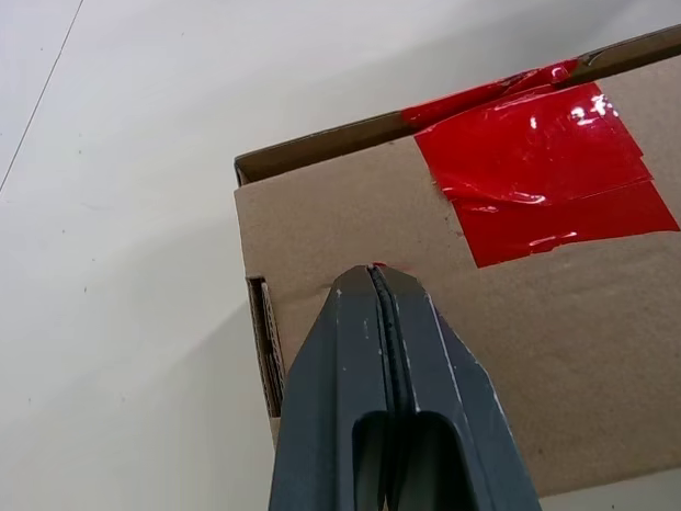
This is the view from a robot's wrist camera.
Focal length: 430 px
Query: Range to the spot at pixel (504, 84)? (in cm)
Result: The depth is 11.4 centimetres.
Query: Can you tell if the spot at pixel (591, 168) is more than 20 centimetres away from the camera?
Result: No
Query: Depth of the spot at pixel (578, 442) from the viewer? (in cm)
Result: Estimated at 8.2 centimetres.
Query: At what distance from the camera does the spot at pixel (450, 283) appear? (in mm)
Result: Close to 99 millimetres.
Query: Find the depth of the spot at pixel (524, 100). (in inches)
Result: 4.4 inches, roughly.
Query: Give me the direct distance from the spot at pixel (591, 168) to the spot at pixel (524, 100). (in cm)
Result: It comes to 2.5 centimetres.
